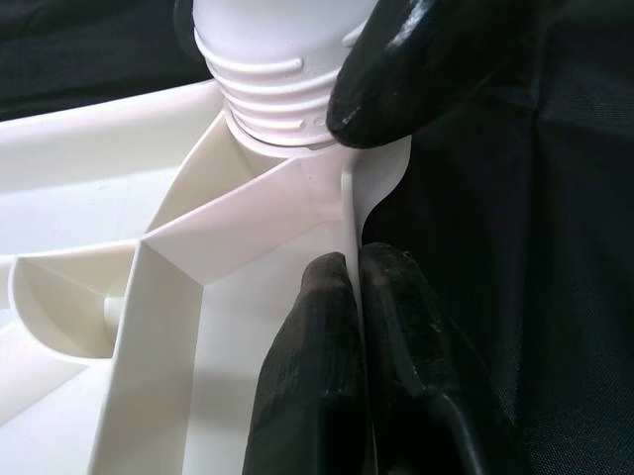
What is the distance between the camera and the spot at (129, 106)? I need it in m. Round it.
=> 0.16 meters
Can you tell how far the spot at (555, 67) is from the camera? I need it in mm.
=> 160 millimeters
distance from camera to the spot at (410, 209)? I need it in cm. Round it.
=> 14 centimeters
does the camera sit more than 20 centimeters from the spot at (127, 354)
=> no
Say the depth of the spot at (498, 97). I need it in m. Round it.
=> 0.16 meters
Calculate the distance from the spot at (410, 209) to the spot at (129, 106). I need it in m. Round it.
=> 0.12 meters
